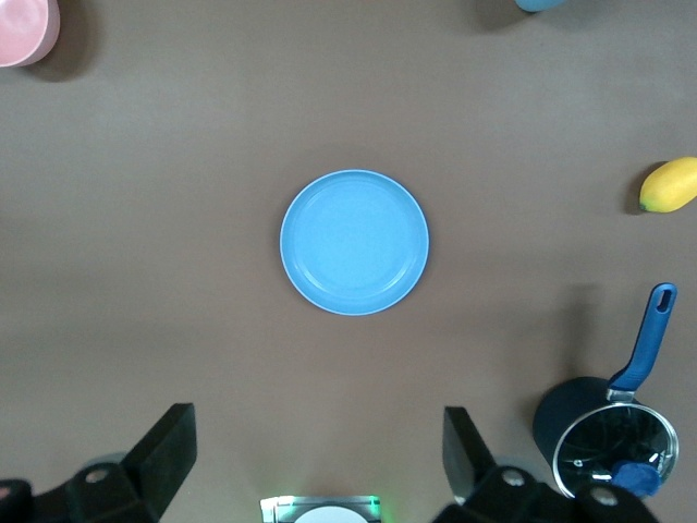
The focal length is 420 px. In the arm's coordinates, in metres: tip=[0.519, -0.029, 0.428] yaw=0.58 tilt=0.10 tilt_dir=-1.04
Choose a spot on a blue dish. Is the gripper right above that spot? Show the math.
Blue dish: at (354, 242)
Going straight down, the gripper lands at: (341, 240)
Error right in the picture ≈ 0.017 m
Error up in the picture ≈ -0.003 m
Picture right, in the arm's axes = (cos(yaw), sin(yaw)) = (cos(0.58), sin(0.58)) = (0.836, 0.548)
Picture up, in the arm's axes = (-sin(yaw), cos(yaw)) = (-0.548, 0.836)
Move = error right × picture right + error up × picture up = 0.017 × (0.836, 0.548) + (-0.003) × (-0.548, 0.836) = (0.016, 0.007) m
Goal = tip + move = (0.519, -0.029) + (0.016, 0.007) = (0.535, -0.022) m
Length of the move = √(0.016² + 0.007²) = 0.017 m
Lined up (within 0.02 m)? 0.017 < 0.02, so yes
